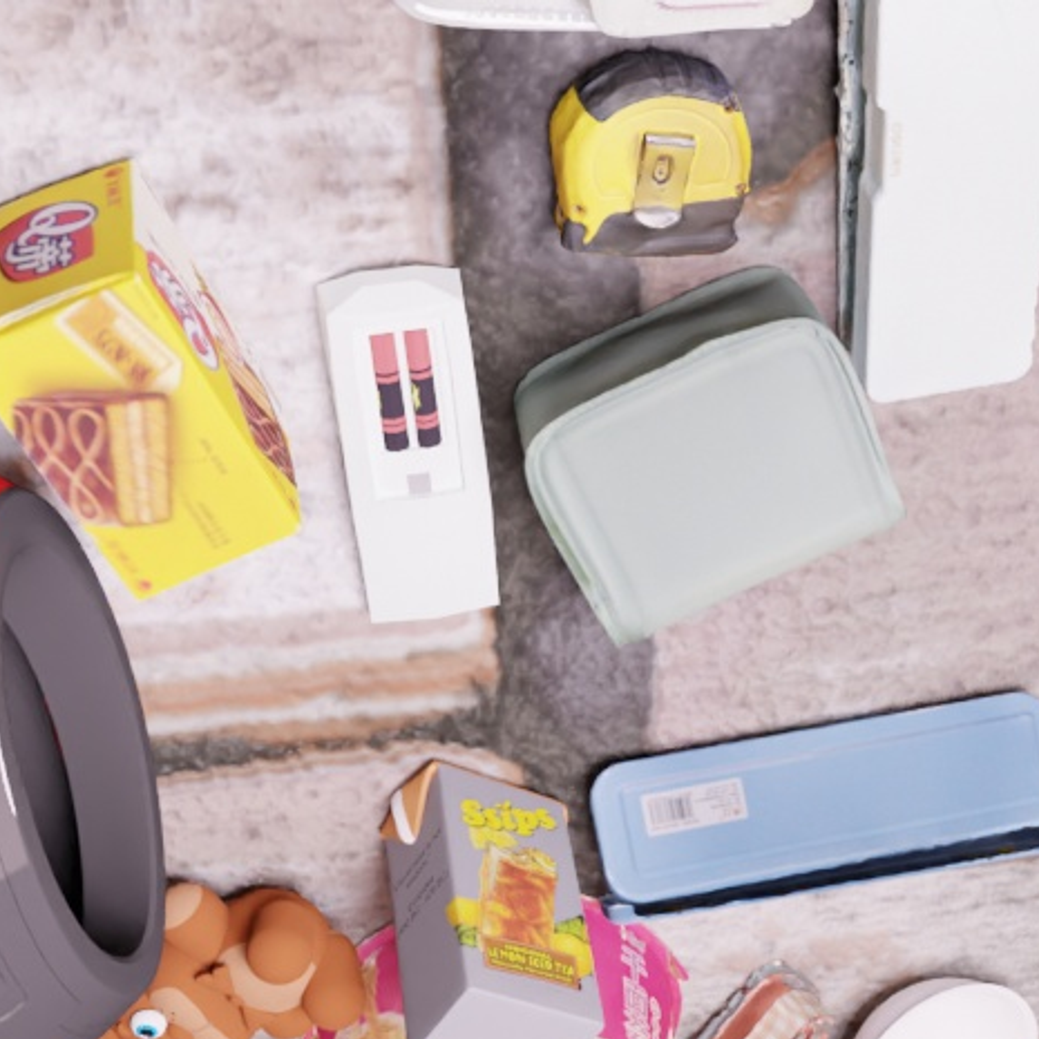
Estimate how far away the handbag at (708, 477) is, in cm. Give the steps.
Opposite edges: (538, 513), (857, 371)
Actual size ≈ 12.7 cm
Size in pixels = √((857 − 538)² + (513 − 371)²) = 349 px
Focal length ≈ 2050 px
Depth = focal length × actual size ÷ size in pixels = 2050 × 12.7 ÷ 349 = 74.6 cm
